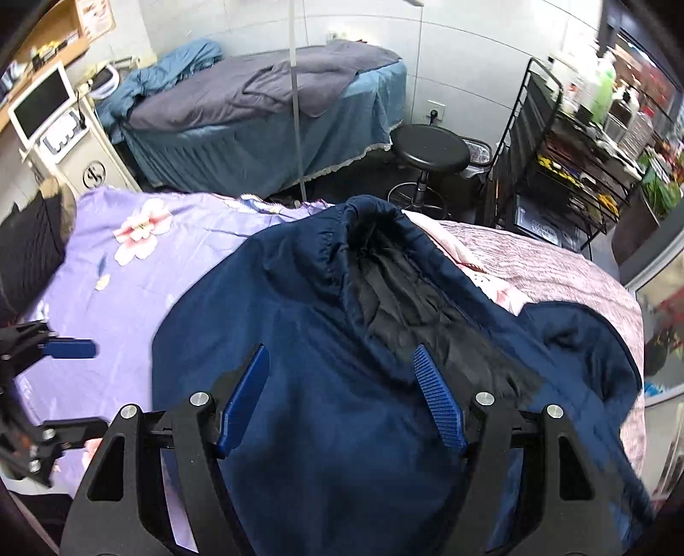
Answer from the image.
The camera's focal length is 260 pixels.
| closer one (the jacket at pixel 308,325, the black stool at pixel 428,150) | The jacket. |
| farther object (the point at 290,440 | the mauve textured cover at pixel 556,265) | The mauve textured cover at pixel 556,265. |
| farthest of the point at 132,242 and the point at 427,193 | The point at 427,193. |
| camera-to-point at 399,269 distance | 18.8 centimeters. |
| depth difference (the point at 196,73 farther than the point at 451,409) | 95.0 centimeters. |
